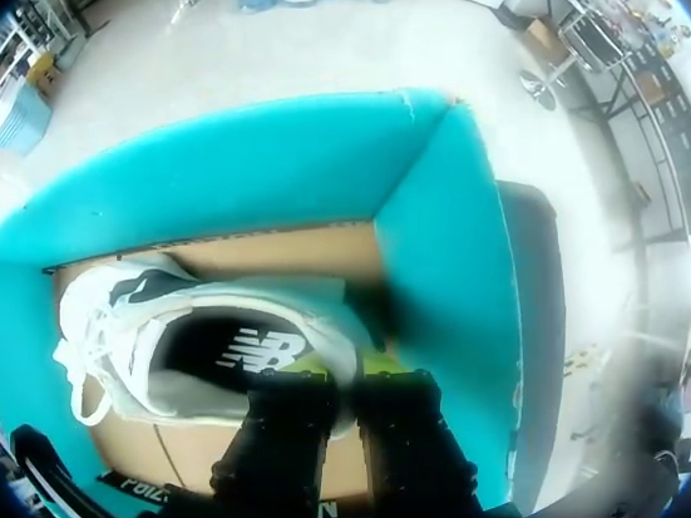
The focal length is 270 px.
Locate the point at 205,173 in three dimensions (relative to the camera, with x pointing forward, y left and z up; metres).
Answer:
(0.095, 0.058, 0.035)

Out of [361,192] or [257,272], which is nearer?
[361,192]

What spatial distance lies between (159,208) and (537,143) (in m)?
0.421

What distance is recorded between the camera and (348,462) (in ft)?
0.630

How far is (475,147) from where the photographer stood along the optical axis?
73 millimetres

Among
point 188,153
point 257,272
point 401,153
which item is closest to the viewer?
point 188,153

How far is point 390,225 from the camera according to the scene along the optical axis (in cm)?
17.2

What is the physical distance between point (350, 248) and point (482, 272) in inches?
5.27

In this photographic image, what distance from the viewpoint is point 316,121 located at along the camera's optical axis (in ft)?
0.255

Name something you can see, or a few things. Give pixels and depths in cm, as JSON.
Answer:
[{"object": "teal-box sneaker", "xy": [146, 321], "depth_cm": 9.3}, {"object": "teal shoebox", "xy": [445, 232], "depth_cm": 10.5}, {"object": "dark insole", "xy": [251, 346], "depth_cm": 16.1}]

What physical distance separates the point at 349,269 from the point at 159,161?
0.515 feet

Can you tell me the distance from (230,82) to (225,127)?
0.945ft

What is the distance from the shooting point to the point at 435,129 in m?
0.088

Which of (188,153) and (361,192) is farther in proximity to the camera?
(361,192)

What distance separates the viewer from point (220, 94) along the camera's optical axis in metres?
0.259

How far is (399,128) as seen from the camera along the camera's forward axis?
0.087 meters

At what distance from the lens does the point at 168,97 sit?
25.7cm

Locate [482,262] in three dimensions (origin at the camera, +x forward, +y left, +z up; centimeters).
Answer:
(8.4, -4.7, -0.2)
